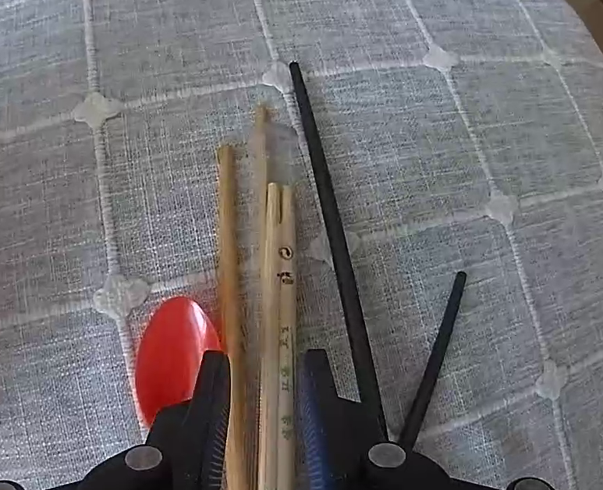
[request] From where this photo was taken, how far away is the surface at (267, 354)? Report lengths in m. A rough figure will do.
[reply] about 0.14 m
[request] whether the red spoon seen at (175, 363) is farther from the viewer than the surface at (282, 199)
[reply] no
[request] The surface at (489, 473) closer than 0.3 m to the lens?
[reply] yes
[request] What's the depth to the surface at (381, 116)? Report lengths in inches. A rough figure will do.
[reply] about 7 in
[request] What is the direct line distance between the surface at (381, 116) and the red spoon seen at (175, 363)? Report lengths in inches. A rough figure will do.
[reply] about 5 in
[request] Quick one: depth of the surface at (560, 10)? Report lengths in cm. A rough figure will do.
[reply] about 23 cm
